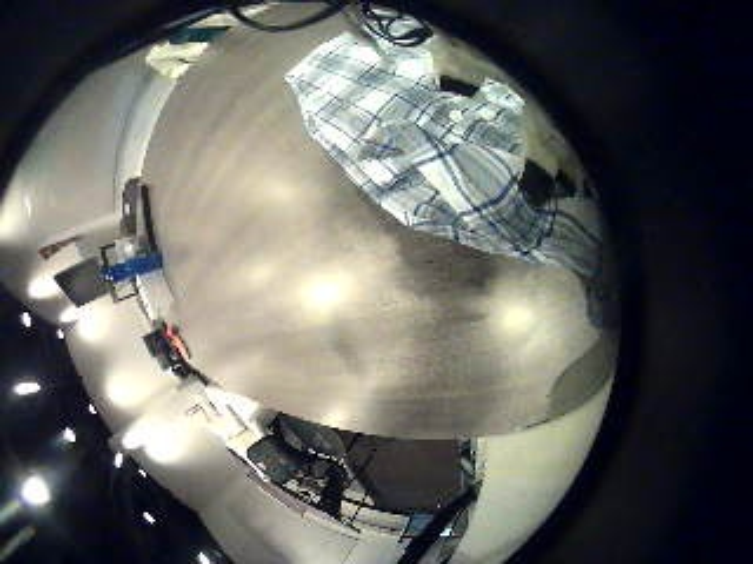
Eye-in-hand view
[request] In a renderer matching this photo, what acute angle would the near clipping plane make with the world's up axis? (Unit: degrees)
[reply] 73°
